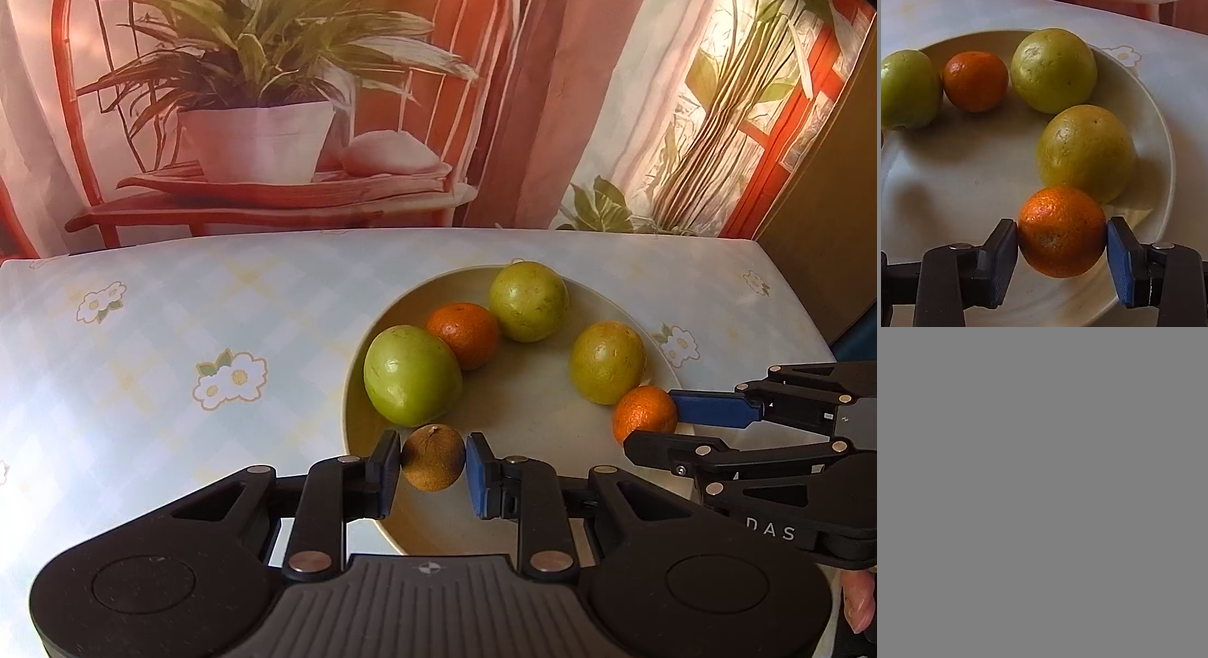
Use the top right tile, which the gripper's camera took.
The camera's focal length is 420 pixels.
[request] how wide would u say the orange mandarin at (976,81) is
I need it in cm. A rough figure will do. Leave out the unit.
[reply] 4
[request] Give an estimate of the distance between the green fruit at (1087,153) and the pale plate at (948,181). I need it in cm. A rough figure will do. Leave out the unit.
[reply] 9
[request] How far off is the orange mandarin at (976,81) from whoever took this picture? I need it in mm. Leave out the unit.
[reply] 229
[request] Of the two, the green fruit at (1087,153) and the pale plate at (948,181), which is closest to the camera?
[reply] green fruit
